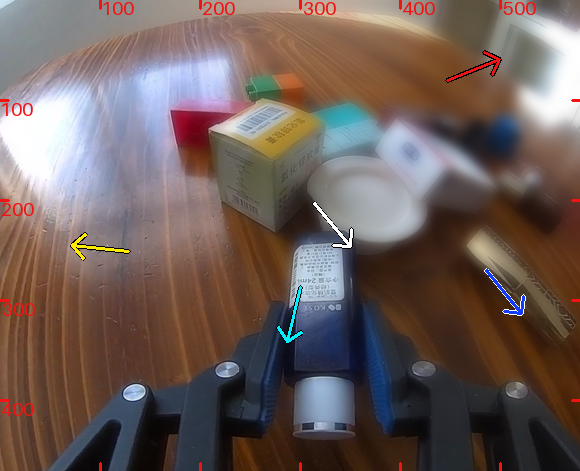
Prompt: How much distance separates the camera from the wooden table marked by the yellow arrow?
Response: Roughly 16.2 cm

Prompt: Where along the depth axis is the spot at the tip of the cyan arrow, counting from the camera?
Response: Roughly 10.7 cm

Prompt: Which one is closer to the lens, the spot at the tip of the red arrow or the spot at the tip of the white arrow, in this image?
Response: The spot at the tip of the white arrow

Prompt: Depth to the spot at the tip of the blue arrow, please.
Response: Roughly 13.2 cm

